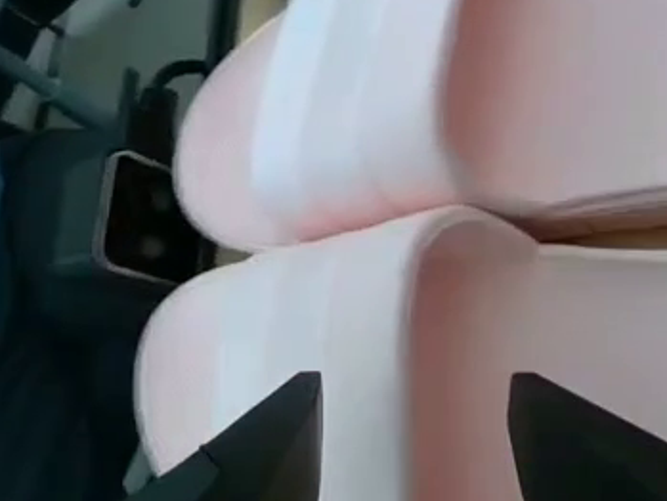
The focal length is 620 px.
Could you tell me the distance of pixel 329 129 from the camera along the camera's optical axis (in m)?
0.165

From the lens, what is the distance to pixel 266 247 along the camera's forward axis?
19.0 centimetres

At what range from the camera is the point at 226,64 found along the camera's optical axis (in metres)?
0.217

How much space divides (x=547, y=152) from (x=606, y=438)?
82 millimetres

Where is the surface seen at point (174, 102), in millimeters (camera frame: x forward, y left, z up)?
(248, 62, 58)

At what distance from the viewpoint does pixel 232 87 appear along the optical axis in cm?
20.9

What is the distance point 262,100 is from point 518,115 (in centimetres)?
8.2

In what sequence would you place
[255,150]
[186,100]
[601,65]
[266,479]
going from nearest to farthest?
[266,479]
[601,65]
[255,150]
[186,100]

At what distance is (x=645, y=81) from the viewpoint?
5.21 inches

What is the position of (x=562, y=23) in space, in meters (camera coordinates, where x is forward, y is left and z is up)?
(0.147, -0.054, 0.053)

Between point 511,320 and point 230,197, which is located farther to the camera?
point 230,197

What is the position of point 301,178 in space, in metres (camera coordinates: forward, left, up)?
(0.173, 0.009, 0.020)

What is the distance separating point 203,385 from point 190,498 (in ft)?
0.370

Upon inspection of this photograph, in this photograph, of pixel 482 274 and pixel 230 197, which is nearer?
pixel 482 274

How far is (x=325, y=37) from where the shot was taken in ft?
0.582

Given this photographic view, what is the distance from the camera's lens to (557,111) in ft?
0.465

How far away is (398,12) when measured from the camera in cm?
15.7

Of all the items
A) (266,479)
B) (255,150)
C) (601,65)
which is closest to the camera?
(266,479)

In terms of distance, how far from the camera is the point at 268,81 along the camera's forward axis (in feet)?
0.634

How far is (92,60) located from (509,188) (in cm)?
197.5

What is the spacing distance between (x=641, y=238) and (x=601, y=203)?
0.063ft

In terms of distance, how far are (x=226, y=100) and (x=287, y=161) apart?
0.045 meters

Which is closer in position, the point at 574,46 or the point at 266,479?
the point at 266,479
